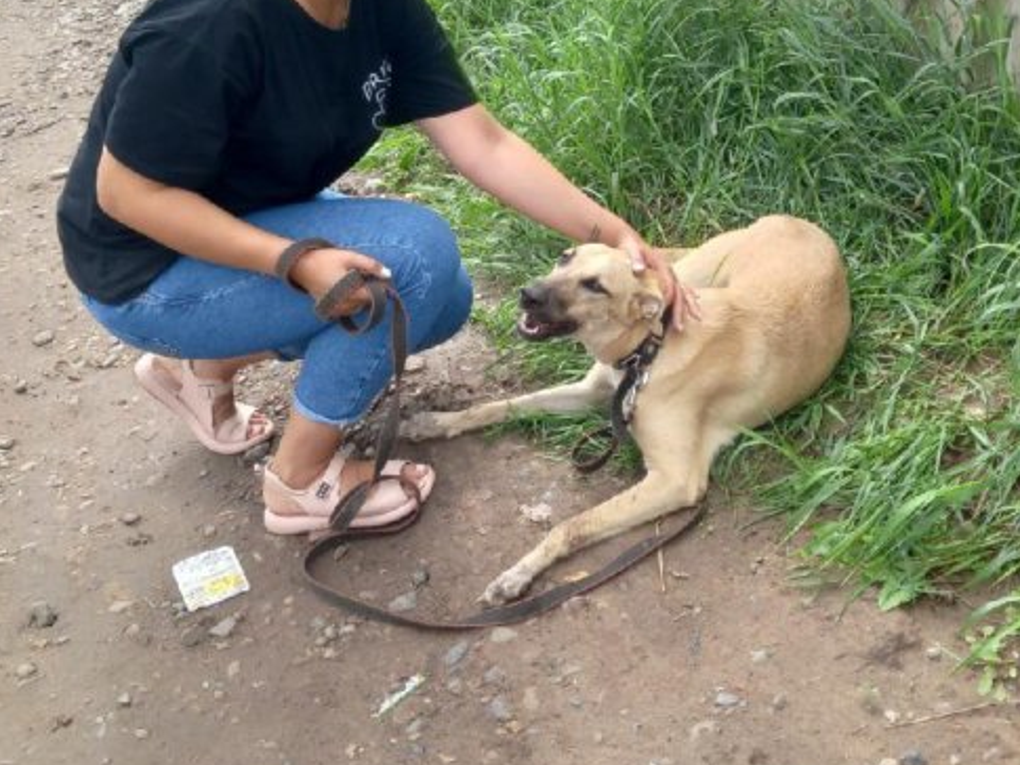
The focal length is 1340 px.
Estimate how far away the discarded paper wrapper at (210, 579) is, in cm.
293.6
